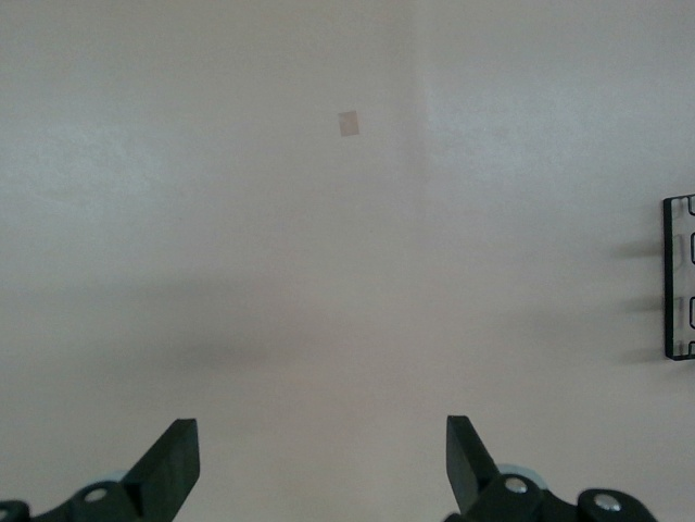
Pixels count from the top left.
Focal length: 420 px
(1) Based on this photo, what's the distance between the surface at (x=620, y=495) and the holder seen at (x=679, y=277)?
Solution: It's about 61.3 centimeters.
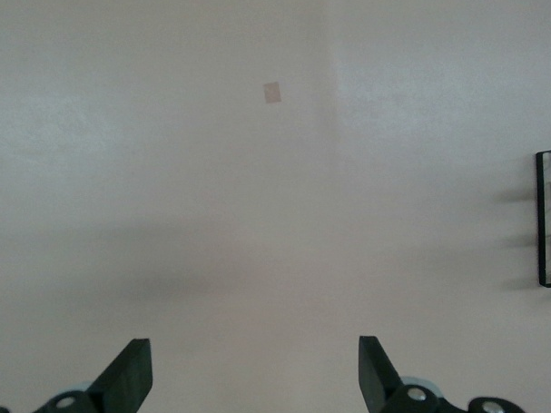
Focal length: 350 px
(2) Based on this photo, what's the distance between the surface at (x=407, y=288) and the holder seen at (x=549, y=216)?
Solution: It's about 25.9 centimeters.
